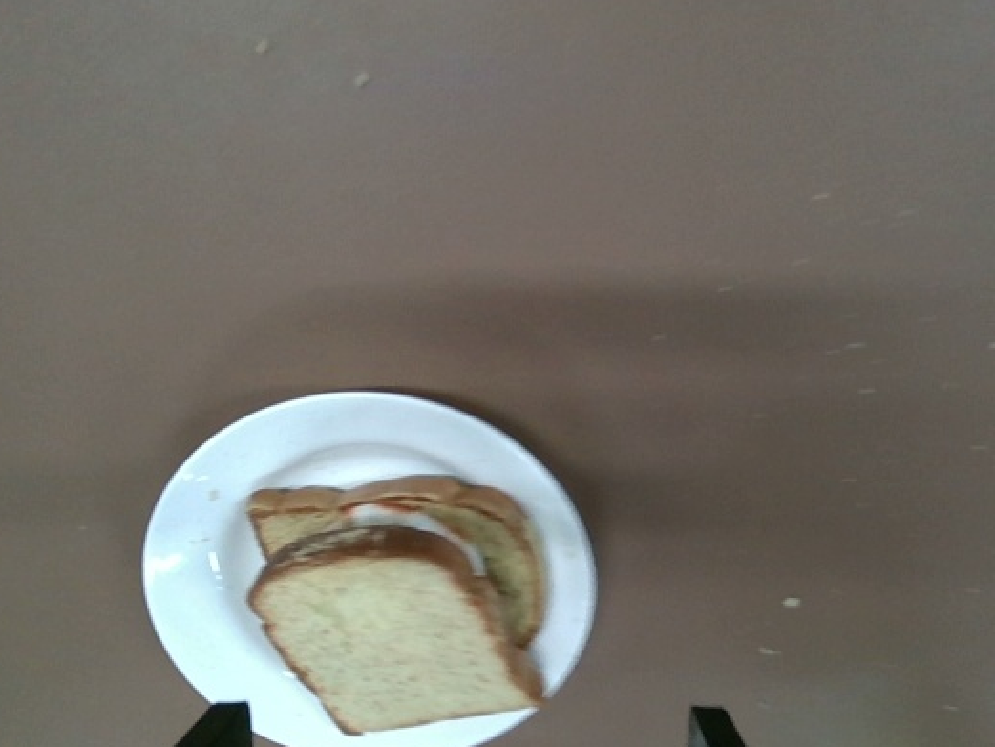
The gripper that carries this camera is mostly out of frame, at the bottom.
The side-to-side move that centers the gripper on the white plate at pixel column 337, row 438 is 8 cm left.
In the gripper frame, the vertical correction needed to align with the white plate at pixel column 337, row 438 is 5 cm up.
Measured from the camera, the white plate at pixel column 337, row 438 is 35 cm away.
